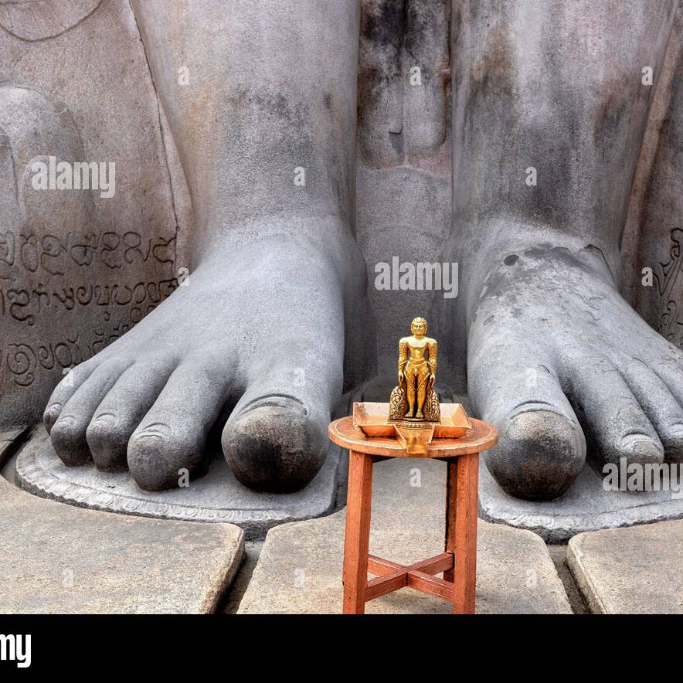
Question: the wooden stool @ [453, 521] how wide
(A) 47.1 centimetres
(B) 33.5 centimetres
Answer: (A)

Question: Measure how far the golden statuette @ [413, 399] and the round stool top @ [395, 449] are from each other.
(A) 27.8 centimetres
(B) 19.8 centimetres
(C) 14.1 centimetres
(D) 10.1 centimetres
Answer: (B)

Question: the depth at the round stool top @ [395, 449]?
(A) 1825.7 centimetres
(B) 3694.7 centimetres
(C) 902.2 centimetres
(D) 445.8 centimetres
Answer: (D)

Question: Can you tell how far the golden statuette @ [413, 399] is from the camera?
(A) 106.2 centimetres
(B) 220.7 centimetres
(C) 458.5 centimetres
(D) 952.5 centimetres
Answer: (C)

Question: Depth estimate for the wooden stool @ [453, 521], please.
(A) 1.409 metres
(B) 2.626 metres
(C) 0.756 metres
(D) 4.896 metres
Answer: (D)

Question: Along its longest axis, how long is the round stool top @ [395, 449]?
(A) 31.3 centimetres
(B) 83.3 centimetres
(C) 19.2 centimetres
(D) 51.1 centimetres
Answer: (D)

